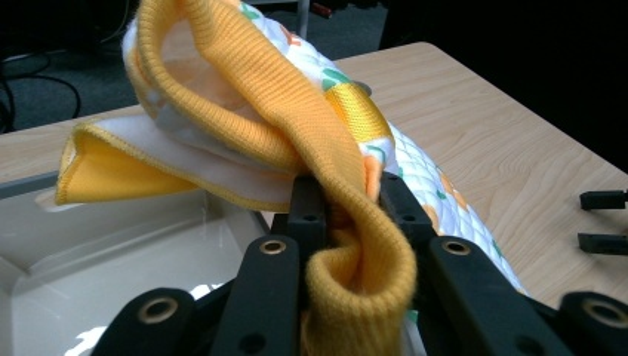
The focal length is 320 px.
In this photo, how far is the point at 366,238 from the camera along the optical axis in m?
0.08

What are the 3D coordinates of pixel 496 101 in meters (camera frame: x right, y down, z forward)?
(0.308, -0.127, 0.533)

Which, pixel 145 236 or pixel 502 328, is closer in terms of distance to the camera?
pixel 502 328

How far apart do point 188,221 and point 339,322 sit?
0.27m

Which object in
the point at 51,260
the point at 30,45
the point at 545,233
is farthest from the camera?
the point at 30,45

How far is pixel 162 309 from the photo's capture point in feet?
0.19

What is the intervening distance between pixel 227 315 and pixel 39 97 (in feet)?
5.73

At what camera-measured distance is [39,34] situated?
1.33 meters

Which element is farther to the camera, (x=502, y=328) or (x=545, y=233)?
(x=545, y=233)

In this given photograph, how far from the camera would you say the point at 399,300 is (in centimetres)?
6.2

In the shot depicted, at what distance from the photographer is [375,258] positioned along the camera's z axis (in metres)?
0.08

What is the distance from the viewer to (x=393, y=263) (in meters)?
0.07

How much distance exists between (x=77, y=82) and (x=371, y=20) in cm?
178.1

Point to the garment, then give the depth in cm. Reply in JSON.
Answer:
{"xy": [422, 177], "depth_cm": 13.6}

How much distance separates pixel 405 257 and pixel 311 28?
215.0cm

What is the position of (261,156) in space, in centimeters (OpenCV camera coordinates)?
(-1.5, -0.6, 9.5)

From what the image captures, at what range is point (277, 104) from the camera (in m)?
0.09

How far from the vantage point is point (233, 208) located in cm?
27.5
